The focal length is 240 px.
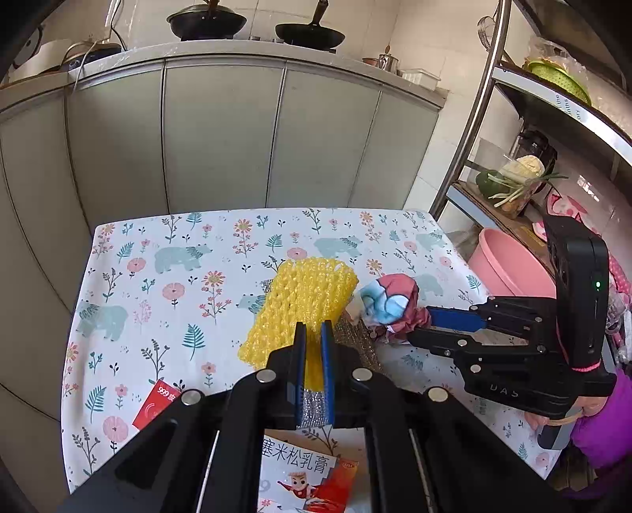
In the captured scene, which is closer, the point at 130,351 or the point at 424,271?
the point at 130,351

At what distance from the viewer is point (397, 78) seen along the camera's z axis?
71.5cm

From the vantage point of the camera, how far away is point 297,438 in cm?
13.6

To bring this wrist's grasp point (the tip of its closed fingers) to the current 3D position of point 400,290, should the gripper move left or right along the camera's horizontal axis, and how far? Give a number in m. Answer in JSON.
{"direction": "right", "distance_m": 0.064}

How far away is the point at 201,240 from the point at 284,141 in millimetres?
693

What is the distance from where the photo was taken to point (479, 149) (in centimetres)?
47.9

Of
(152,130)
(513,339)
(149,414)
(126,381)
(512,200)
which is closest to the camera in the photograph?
(149,414)

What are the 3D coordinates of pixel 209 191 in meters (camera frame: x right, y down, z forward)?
(-0.392, -0.288, 0.817)

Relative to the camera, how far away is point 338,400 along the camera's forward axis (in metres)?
0.071

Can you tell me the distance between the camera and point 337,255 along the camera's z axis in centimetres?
28.4

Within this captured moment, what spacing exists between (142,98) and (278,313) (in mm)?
825

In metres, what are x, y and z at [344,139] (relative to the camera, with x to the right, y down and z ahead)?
(0.120, -0.517, 0.872)

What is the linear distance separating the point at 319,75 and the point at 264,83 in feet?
0.644

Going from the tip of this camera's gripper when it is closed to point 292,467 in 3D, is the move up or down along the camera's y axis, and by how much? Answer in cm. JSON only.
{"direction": "down", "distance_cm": 7.7}

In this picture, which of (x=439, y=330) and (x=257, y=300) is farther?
(x=257, y=300)

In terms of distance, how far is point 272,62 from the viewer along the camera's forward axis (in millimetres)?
565

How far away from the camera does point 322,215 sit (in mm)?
322

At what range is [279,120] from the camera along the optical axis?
732 mm

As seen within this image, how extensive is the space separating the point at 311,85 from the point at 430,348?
34.00 inches

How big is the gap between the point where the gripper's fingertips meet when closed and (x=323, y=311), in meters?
0.012

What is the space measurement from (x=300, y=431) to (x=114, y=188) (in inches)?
37.06

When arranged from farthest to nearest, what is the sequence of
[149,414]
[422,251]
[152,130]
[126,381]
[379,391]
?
[152,130] → [422,251] → [126,381] → [149,414] → [379,391]

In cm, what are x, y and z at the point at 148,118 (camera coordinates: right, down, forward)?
(-52.7, -47.7, 52.7)

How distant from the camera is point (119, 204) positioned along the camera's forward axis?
2.187 feet

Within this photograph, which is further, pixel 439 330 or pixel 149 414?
pixel 439 330

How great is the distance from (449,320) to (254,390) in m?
0.179

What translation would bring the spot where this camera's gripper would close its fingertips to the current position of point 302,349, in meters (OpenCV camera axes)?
(-0.005, -0.001, -0.035)
